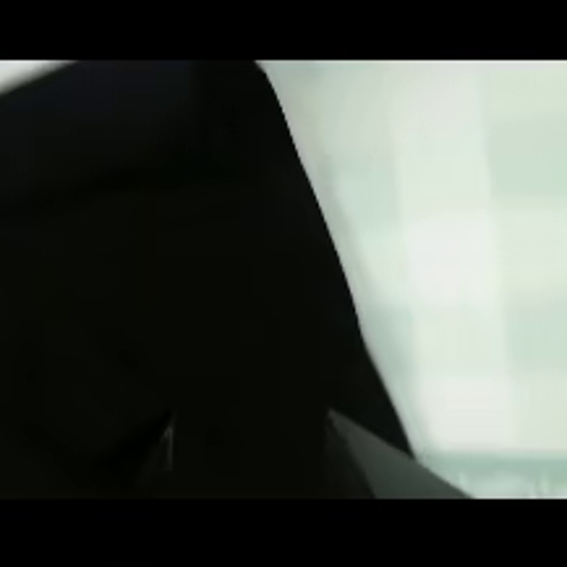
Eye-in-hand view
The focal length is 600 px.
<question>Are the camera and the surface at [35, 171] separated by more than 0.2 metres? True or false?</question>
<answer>true</answer>
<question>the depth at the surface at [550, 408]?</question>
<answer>about 0.278 metres</answer>
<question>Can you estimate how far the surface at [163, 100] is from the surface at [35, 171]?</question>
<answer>about 0.069 metres</answer>
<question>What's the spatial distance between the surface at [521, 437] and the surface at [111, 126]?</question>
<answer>about 0.239 metres</answer>
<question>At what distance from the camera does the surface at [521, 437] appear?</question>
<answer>about 0.285 metres</answer>
